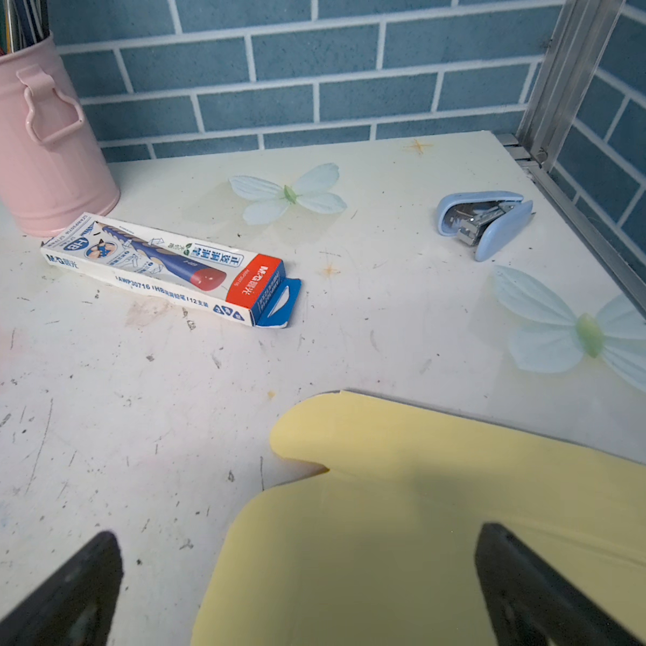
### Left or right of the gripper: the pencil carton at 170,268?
left

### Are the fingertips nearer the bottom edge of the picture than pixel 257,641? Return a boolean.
False.

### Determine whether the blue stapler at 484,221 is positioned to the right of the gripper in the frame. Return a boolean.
true

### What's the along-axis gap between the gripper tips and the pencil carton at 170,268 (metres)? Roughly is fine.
Around 0.19 m forward.

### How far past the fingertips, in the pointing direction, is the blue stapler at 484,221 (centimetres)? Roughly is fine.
Looks like 20 cm.

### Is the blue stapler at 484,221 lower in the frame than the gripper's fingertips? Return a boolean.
False.

